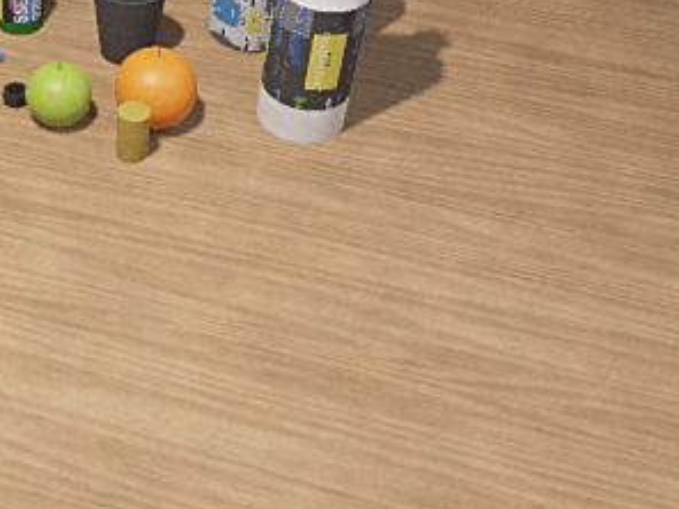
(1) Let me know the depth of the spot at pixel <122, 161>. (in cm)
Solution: 109.4cm
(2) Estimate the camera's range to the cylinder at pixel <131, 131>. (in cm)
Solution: 106.7cm
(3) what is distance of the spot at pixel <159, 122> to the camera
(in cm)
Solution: 110.5cm
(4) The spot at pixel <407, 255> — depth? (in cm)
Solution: 107.3cm
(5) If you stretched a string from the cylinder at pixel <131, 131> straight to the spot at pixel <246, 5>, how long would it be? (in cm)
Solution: 22.3cm
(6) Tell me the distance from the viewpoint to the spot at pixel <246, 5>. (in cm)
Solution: 120.5cm
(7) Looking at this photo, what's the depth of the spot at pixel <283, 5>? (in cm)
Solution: 106.7cm
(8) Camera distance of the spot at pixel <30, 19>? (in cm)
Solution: 120.0cm
